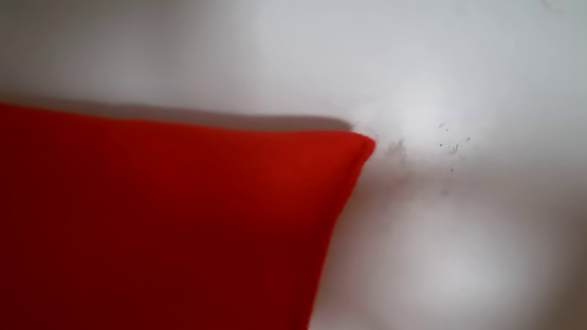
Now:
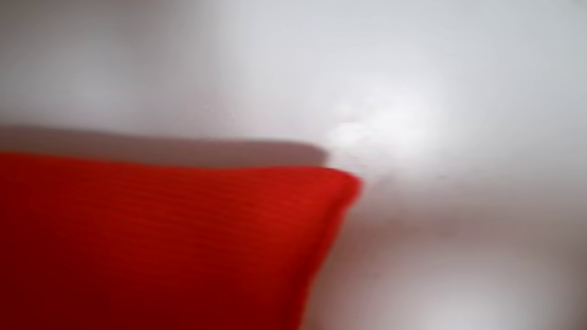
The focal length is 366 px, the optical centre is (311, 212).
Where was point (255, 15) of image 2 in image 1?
[309, 20]
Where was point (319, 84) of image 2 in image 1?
[358, 74]
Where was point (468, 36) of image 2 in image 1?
[483, 34]
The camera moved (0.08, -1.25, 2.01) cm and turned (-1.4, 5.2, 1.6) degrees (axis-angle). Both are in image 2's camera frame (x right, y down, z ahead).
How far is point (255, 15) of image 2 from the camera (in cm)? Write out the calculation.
In image 1: (309, 20)
Lens distortion: small
With the camera's turn undone = (309, 20) rotated by (1.4, -5.2, -1.6) degrees = (270, 8)
Shift in x = 270 − 255 = 15 px
Pixels from centre = 270 − 311 = -41 px
Depth = (focal length × move right − pixels from centre × move ahead) / shift = (366 × 0.08 − (-41) × 2.01) / 15 = (29.28 − (-82.41)) / 15 = 111.69 / 15 = 7.4 cm
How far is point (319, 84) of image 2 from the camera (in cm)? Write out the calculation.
In image 1: (358, 74)
Lens distortion: small
With the camera's turn undone = (358, 74) rotated by (1.4, -5.2, -1.6) degrees = (321, 64)
Shift in y = 64 − 84 = -20 px
Pixels from centre = 64 − 212 = -148 px
Depth = (focal length × move down − pixels from centre × move ahead) / shift = (366 × (-1.25) − (-148) × 2.01) / (-20) = (-457.5 − (-297.48)) / (-20) = -160.02 / (-20) = 8.0 cm
